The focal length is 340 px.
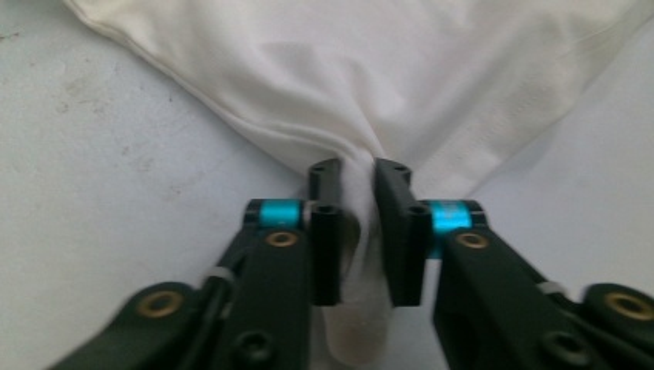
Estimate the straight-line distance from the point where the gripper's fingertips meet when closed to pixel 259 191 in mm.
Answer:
34

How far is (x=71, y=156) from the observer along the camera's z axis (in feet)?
0.403

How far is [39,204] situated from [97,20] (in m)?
0.088

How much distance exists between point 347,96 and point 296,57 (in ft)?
0.089

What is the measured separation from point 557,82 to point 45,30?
0.221 metres

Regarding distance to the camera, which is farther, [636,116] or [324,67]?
[636,116]

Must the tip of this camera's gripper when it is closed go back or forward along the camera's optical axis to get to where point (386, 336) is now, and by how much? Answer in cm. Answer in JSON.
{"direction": "back", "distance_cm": 2.7}

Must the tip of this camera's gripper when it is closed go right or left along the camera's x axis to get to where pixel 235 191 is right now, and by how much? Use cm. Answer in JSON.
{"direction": "left", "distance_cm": 4.2}

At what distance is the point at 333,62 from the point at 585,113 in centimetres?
11.0

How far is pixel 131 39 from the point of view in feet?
0.463

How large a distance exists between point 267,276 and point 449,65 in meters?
0.114

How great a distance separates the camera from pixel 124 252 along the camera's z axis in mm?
107

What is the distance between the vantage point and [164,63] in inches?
5.30

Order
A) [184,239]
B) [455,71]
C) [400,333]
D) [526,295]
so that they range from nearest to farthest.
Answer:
[526,295] → [400,333] → [184,239] → [455,71]

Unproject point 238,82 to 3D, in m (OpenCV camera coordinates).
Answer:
(-0.032, -0.037, 0.120)

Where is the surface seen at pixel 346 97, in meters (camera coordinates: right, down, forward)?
(0.006, -0.030, 0.115)

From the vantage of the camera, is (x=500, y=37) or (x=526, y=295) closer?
(x=526, y=295)

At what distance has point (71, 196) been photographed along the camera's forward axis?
11.6 centimetres

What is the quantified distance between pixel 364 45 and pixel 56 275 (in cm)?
13.8

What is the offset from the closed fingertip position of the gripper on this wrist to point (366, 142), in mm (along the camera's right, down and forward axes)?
(3, -21, -5)

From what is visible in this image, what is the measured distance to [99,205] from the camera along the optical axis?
0.375 feet

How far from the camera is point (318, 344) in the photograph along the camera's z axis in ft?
0.282

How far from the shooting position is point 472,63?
131 mm

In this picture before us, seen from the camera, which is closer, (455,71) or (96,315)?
(96,315)

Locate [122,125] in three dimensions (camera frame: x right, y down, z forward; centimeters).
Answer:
(-8.0, -2.3, 13.0)

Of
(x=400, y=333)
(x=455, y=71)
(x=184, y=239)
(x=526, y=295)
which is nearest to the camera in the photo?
(x=526, y=295)

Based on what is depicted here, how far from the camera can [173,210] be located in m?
0.115
